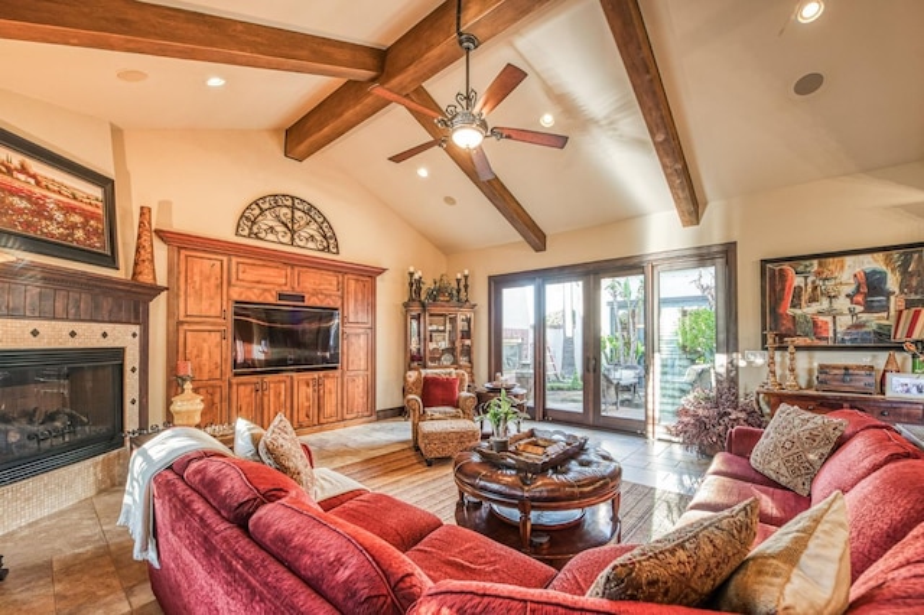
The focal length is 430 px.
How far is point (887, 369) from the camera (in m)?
3.96
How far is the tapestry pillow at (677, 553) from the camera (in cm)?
98.5
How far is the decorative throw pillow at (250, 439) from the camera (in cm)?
231.1
